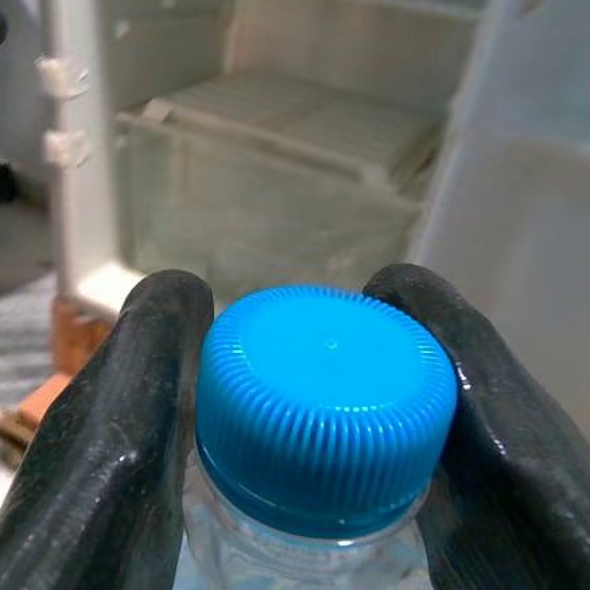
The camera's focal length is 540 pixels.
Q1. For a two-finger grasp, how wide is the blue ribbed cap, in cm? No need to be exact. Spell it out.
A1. Three centimetres.

